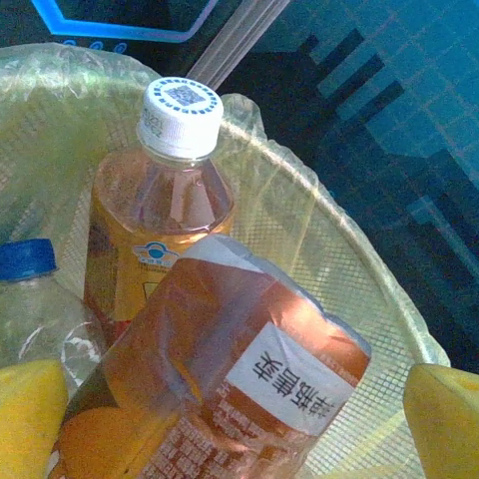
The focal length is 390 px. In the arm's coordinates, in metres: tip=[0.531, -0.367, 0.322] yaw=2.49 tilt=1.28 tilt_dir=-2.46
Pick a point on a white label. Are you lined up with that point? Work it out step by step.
White label: at (291, 377)
Where the gripper would land, going straight down: (233, 381)
Error right in the image ≈ -0.001 m
Error up in the image ≈ -0.006 m
Image right, in the arm's axes = (cos(yaw), sin(yaw)) = (cos(2.49), sin(2.49)) = (-0.795, 0.606)
Image up, in the arm's axes = (-sin(yaw), cos(yaw)) = (-0.606, -0.795)
Move = error right · image right + error up · image up = -0.001 · (-0.795, 0.606) + (-0.006) · (-0.606, -0.795) = (0.004, 0.004) m
Target = tip + move = (0.531, -0.367) + (0.004, 0.004) = (0.535, -0.363) m
Distance to move = √(0.004² + 0.004²) = 0.006 m
Lined up (within 0.02 m)? 0.006 < 0.02, so yes
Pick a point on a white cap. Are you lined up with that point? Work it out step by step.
White cap: at (179, 125)
Where the gripper would land, going straight down: (233, 381)
Error right in the image ≈ -0.026 m
Error up in the image ≈ 0.083 m
Image right, in the arm's axes = (cos(yaw), sin(yaw)) = (cos(2.49), sin(2.49)) = (-0.795, 0.606)
Image up, in the arm's axes = (-sin(yaw), cos(yaw)) = (-0.606, -0.795)
Move = error right · image right + error up · image up = -0.026 · (-0.795, 0.606) + 0.083 · (-0.606, -0.795) = (-0.030, -0.082) m
Target = tip + move = (0.531, -0.367) + (-0.030, -0.082) = (0.501, -0.449) m
Distance to move = √((-0.030)² + (-0.082)²) = 0.087 m
Lined up (within 0.02 m)? 0.087 ≥ 0.02, so no
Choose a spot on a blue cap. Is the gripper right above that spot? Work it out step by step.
Blue cap: at (24, 259)
Where the gripper would land, going straight down: (233, 381)
Error right in the image ≈ -0.046 m
Error up in the image ≈ 0.085 m
Image right, in the arm's axes = (cos(yaw), sin(yaw)) = (cos(2.49), sin(2.49)) = (-0.795, 0.606)
Image up, in the arm's axes = (-sin(yaw), cos(yaw)) = (-0.606, -0.795)
Move = error right · image right + error up · image up = -0.046 · (-0.795, 0.606) + 0.085 · (-0.606, -0.795) = (-0.015, -0.095) m
Target = tip + move = (0.531, -0.367) + (-0.015, -0.095) = (0.516, -0.462) m
Distance to move = √((-0.015)² + (-0.095)²) = 0.096 m
Lined up (within 0.02 m)? 0.096 ≥ 0.02, so no
